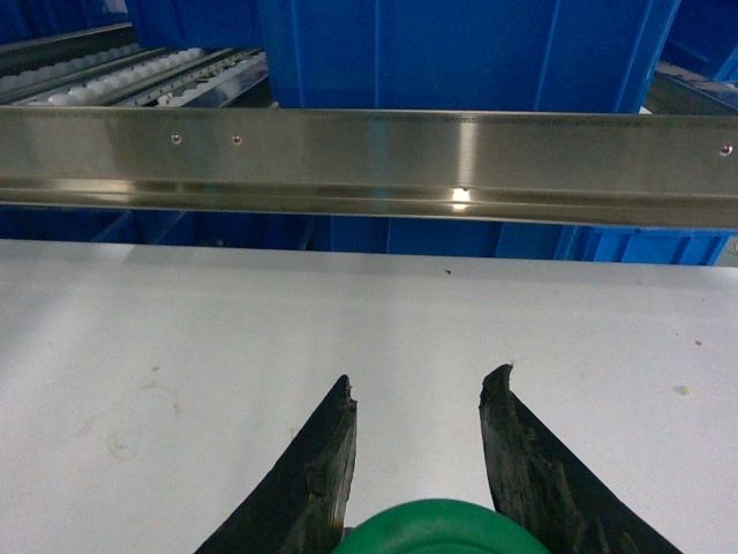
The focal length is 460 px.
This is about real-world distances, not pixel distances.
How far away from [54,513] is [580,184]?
479mm

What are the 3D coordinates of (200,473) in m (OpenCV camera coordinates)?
(-0.128, 0.139, 0.344)

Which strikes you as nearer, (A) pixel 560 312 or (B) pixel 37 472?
(B) pixel 37 472

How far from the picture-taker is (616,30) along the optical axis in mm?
345

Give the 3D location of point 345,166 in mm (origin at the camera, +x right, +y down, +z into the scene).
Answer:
(-24, -104, 404)

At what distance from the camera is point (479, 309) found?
1.496 ft

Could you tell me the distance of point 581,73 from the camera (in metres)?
0.365

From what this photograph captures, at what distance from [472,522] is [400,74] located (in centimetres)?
37.3

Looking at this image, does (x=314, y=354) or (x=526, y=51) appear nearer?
(x=526, y=51)

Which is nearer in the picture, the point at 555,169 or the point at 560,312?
the point at 555,169

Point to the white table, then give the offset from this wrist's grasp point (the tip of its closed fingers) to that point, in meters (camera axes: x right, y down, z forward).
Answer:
(232, 347), offset (-0.139, 0.034, 0.329)

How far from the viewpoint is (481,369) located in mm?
406

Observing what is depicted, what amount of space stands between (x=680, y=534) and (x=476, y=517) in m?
0.327

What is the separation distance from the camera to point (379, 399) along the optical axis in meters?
0.386

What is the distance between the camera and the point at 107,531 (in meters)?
0.318

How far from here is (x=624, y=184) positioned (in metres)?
0.396

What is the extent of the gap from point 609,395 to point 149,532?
0.365 m

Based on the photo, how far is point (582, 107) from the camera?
0.381m
